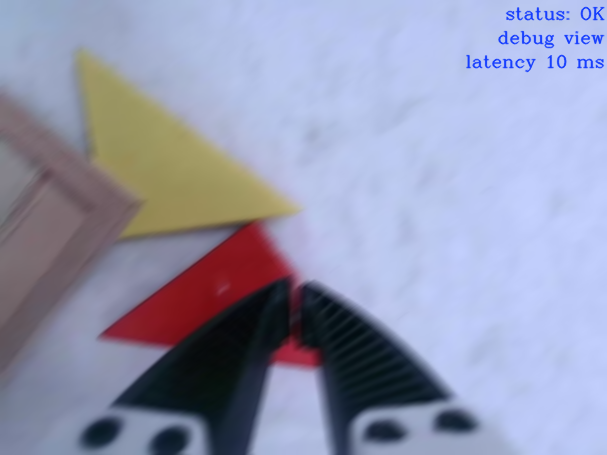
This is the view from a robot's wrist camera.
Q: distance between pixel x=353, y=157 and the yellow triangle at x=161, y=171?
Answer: 0.068 m
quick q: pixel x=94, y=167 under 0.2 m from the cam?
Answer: Yes
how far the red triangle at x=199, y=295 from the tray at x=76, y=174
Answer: 0.060 m
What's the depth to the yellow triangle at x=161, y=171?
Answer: 0.150 m
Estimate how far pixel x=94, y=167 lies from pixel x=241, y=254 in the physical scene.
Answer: 0.059 m
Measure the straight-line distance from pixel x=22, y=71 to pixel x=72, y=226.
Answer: 0.059 m
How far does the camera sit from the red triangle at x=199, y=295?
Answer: 0.152 m
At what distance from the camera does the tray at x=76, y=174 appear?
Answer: 0.150 m
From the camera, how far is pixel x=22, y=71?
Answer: 0.155 m
